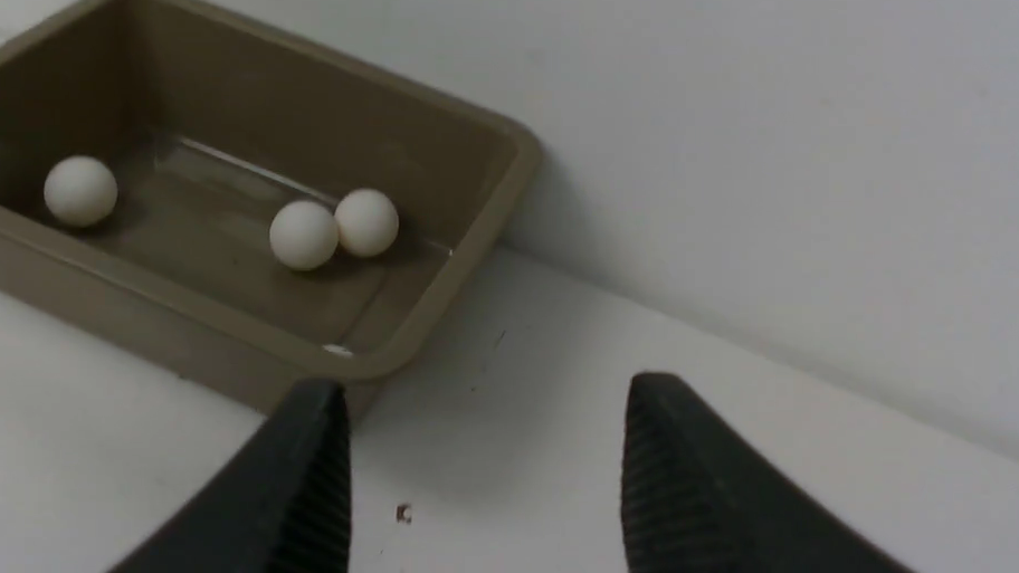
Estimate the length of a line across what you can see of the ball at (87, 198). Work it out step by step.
True span ≈ 4.1 cm
Endpoints: (55, 166), (105, 216)
Apparent span = √((105 - 55)² + (216 - 166)²) = 71 px
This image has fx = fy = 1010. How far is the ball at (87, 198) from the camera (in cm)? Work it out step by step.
Distance = focal length × true span / apparent span = 1010 × 4.1 / 71 = 58.3 cm
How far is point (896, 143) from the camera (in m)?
0.531
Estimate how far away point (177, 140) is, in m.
0.694
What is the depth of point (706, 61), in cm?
54.9
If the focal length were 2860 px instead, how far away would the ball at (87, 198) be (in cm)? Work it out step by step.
Distance = focal length × true span / apparent span = 2860 × 4.1 / 71 = 165.2 cm
